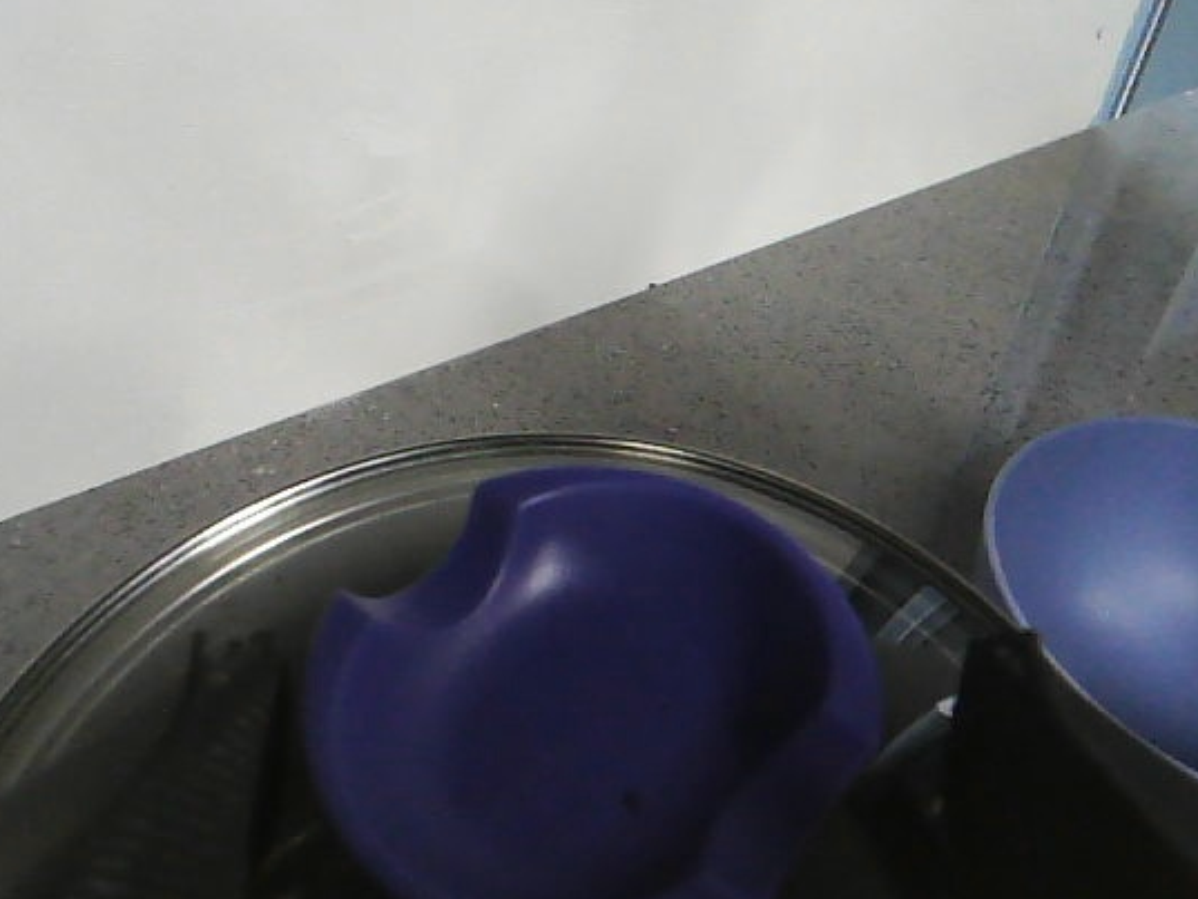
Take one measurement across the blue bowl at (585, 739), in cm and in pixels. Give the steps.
Physical size ≈ 5.1 cm
Edges: (405, 591), (795, 851)
Size in the image = √((795 - 405)² + (851 - 591)²) = 469 px
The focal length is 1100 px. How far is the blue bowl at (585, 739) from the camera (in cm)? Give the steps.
Depth = focal length × physical size / size in the image = 1100 × 5.1 / 469 = 12.0 cm
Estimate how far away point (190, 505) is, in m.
0.39
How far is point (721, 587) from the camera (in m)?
0.13
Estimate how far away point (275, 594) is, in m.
0.19
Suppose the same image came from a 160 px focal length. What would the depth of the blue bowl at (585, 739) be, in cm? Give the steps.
Depth = focal length × physical size / size in the image = 160 × 5.1 / 469 = 1.7 cm
